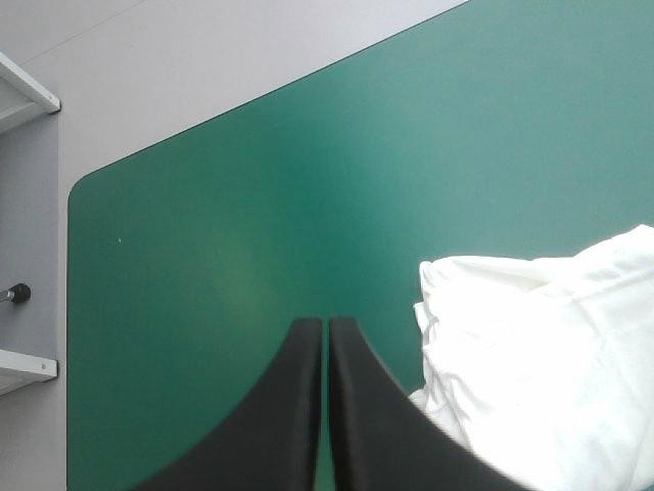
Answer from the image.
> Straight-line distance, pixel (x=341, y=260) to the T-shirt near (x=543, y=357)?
~194 mm
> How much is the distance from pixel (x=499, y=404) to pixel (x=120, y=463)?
~355 mm
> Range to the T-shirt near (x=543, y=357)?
~404 mm
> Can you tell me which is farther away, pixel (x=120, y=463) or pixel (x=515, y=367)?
Pixel (x=120, y=463)
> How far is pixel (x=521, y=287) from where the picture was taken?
~432 mm
